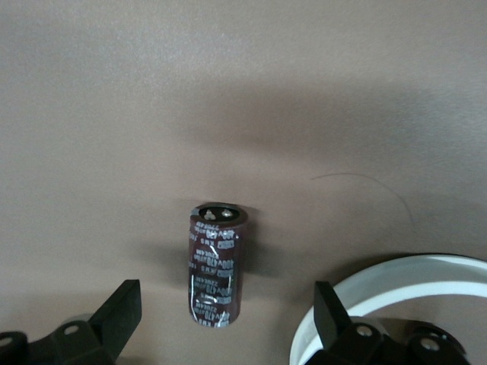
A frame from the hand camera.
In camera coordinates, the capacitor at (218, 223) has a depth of 14 cm.
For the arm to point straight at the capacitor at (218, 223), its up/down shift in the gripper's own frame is 5 cm up.
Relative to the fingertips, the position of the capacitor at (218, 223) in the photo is higher.
